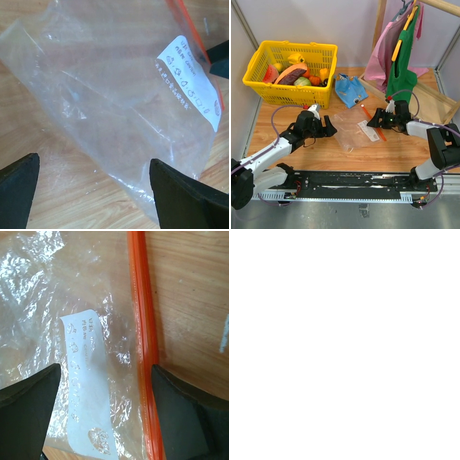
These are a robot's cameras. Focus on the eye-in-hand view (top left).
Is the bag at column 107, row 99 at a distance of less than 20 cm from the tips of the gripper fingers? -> yep
